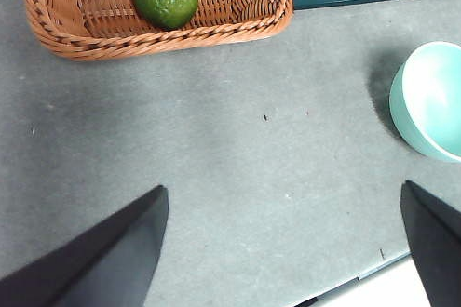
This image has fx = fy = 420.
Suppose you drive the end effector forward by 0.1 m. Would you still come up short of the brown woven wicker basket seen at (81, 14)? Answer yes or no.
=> Yes.
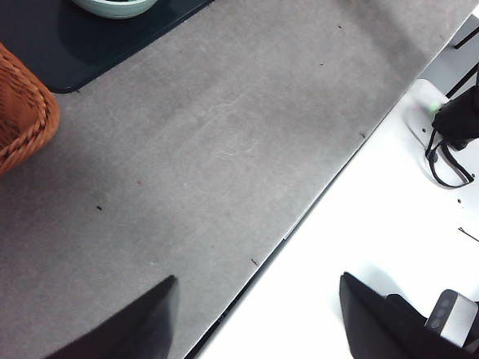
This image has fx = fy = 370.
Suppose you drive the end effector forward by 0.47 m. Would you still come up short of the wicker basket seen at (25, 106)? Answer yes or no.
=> No.
